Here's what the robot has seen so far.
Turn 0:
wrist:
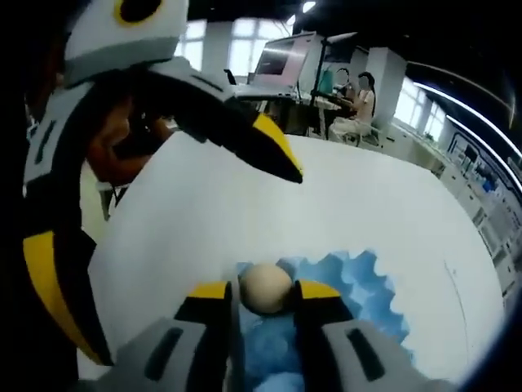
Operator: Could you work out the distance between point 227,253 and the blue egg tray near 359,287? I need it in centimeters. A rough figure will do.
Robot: Around 13 centimeters.
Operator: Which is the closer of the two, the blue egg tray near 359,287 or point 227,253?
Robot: The blue egg tray near 359,287 is closest.
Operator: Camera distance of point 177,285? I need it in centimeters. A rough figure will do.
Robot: Looks like 13 centimeters.
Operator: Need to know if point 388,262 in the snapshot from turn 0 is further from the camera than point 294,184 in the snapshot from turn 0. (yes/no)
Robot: No
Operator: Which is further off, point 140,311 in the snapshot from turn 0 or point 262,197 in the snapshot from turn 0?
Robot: Point 262,197 in the snapshot from turn 0.
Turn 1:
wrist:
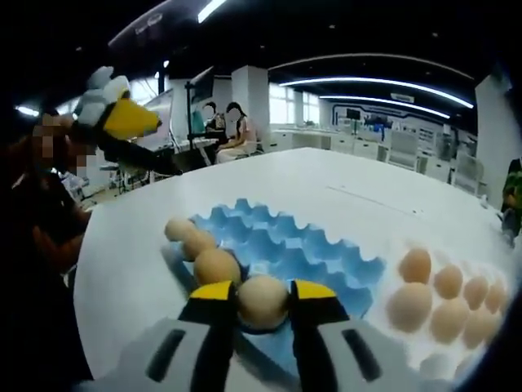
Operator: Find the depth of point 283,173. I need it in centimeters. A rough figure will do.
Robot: I'd estimate 53 centimeters.
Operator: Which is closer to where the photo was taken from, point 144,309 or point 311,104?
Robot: Point 144,309 is in front.
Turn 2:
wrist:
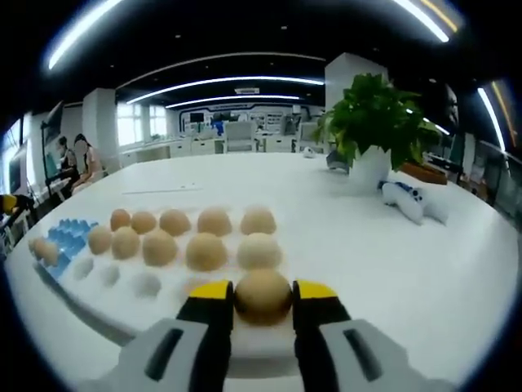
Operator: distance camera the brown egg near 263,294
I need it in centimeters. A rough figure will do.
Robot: Looks like 9 centimeters.
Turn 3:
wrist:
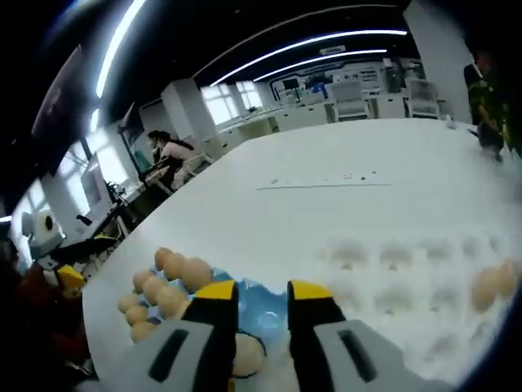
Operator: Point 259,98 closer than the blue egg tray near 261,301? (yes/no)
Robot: No
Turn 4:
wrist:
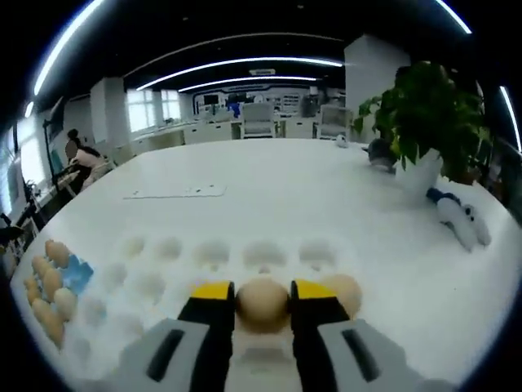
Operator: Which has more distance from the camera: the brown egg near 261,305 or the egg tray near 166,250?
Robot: The egg tray is farther.
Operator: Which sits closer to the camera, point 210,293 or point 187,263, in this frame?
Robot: Point 210,293 is closest.
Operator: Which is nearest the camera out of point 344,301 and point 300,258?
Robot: Should be point 344,301.
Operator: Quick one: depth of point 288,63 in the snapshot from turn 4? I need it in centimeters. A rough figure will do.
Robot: About 420 centimeters.
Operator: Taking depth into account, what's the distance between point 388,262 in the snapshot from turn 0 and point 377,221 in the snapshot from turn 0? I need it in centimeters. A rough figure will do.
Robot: Straight line: 8 centimeters.
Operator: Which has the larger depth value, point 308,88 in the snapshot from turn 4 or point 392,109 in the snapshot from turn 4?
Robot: point 308,88 in the snapshot from turn 4
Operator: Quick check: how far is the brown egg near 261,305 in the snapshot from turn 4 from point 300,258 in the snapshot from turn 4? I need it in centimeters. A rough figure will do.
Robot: Around 10 centimeters.
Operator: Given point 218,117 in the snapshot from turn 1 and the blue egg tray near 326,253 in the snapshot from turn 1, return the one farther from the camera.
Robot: Point 218,117 in the snapshot from turn 1 is further away.
